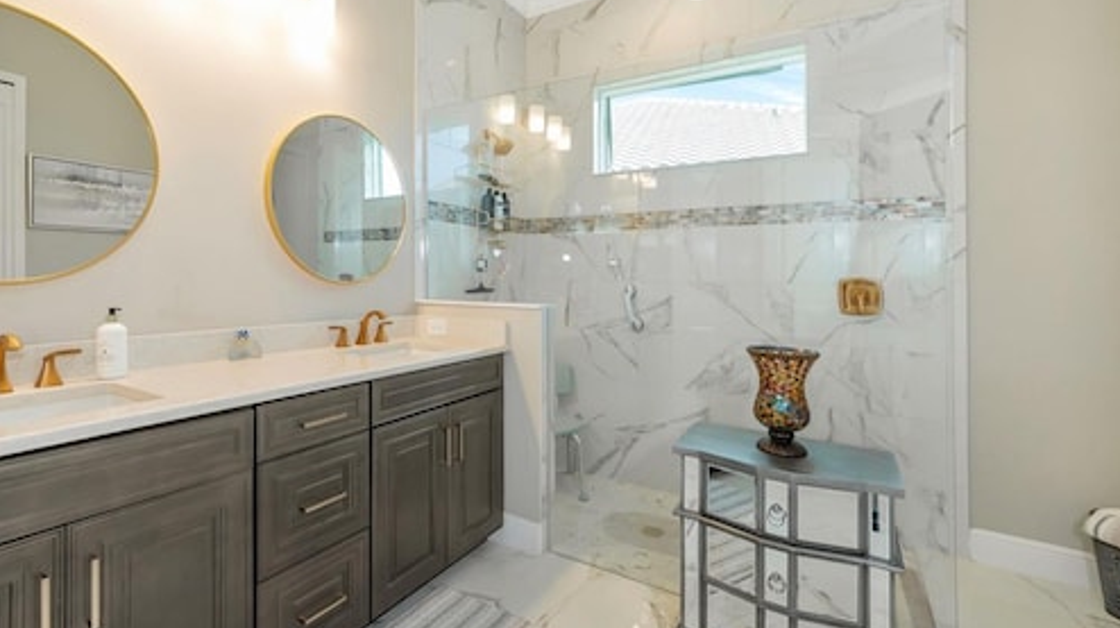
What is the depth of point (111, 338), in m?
1.421
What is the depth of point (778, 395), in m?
1.524
